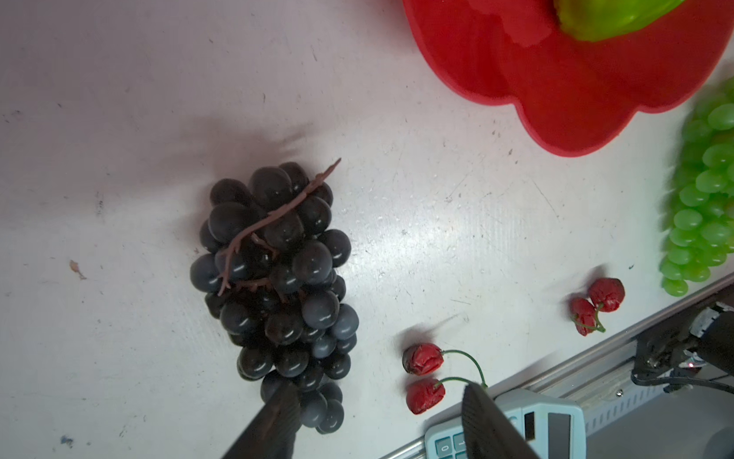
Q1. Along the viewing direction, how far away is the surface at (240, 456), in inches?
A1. 2.6 in

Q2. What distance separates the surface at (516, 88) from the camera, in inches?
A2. 6.4 in

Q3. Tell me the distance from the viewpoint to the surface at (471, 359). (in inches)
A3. 10.3 in

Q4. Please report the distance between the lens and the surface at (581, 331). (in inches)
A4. 10.3 in

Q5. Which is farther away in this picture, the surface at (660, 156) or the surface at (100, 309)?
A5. the surface at (660, 156)

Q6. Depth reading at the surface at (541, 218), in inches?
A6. 9.2 in

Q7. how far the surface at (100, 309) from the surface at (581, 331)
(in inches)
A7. 14.1 in

